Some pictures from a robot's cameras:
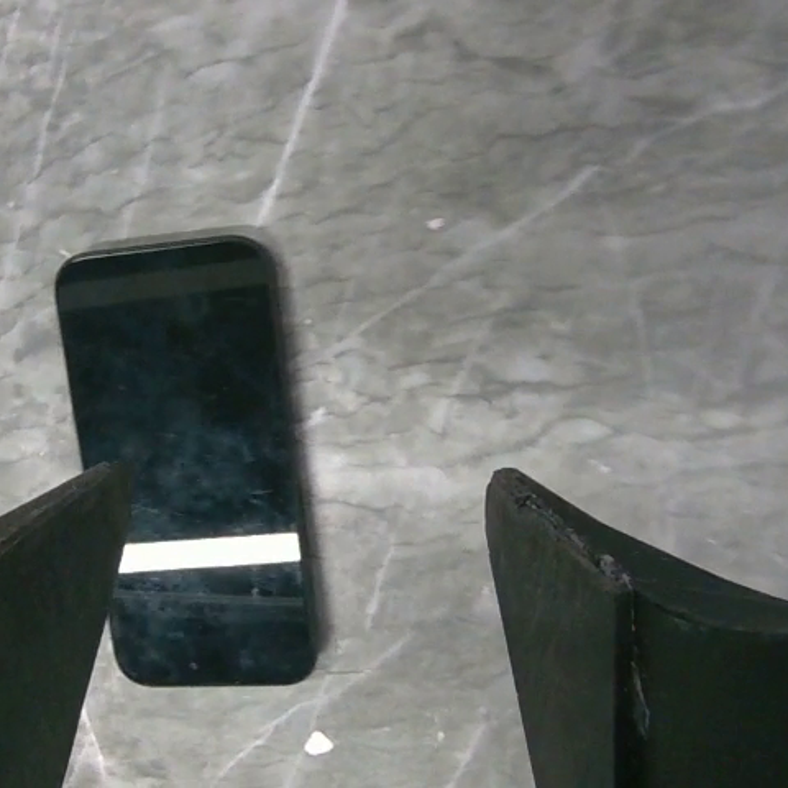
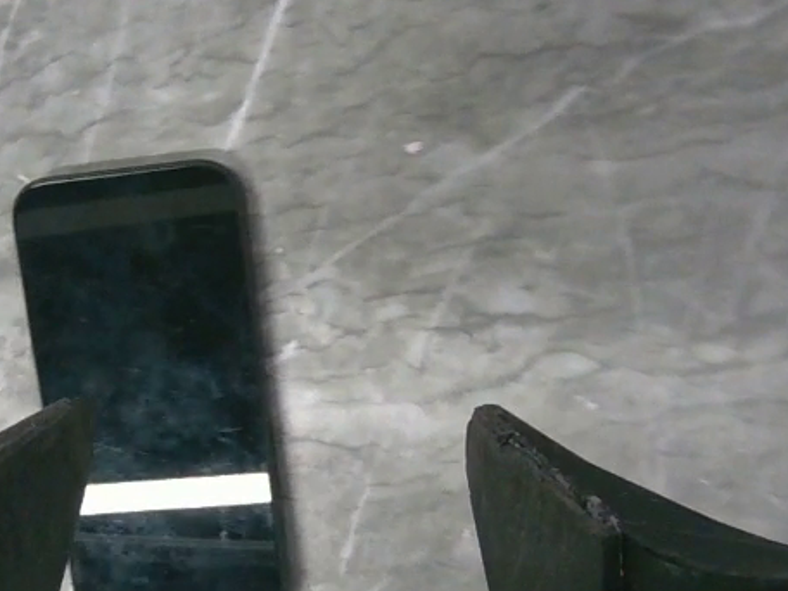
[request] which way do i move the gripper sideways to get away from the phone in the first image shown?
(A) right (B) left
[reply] A
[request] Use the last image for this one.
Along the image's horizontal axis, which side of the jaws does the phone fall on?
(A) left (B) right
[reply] A
